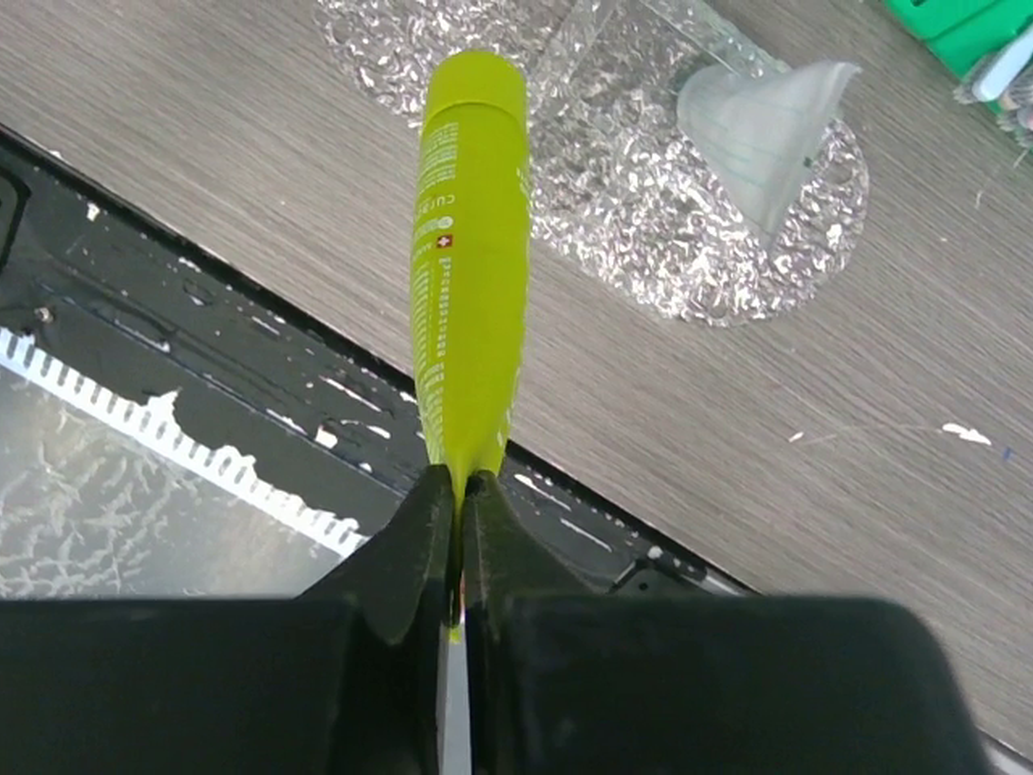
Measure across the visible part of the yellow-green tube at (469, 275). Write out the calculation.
True size: about 2.6 cm
Edge pixels: (413, 274), (527, 278)
Size in the image = sqrt((527 - 413)^2 + (278 - 274)^2) = 114 px
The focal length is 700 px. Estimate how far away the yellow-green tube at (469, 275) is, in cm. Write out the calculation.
Depth = focal length * true size / size in the image = 700 * 2.6 / 114 = 16.0 cm
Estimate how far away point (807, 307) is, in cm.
35.9
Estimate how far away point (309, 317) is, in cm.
39.4
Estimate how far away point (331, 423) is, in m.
0.42
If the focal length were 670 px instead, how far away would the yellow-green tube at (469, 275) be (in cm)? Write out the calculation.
Depth = focal length * true size / size in the image = 670 * 2.6 / 114 = 15.3 cm
